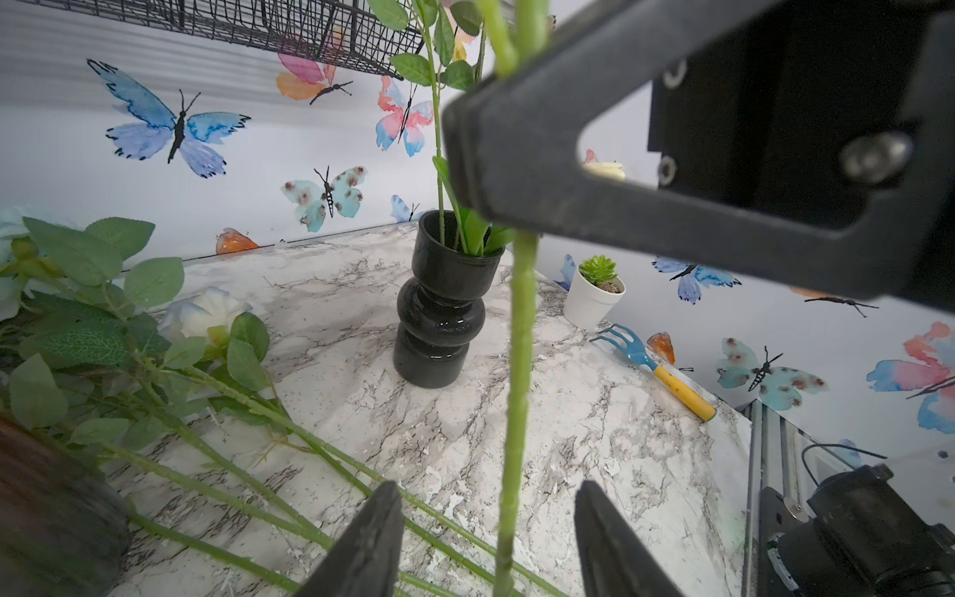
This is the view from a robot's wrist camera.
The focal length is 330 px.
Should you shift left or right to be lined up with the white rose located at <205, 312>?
For the white rose located at <205, 312>, it's left.
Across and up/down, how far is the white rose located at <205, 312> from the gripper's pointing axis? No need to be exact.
Go 274 millimetres to the left and 68 millimetres down.
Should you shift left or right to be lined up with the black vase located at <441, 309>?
For the black vase located at <441, 309>, it's left.
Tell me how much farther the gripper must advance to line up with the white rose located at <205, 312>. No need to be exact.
Still 230 millimetres.
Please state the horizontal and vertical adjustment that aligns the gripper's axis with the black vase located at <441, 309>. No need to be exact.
The alignment correction needed for the black vase located at <441, 309> in gripper coordinates is 43 millimetres to the left and 80 millimetres down.
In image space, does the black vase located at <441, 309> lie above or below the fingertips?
The black vase located at <441, 309> appears above the fingertips in the frame.
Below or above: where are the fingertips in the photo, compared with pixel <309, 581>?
The fingertips appear above pixel <309, 581> in the photo.
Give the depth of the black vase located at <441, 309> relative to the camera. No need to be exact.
The depth is 361 millimetres.
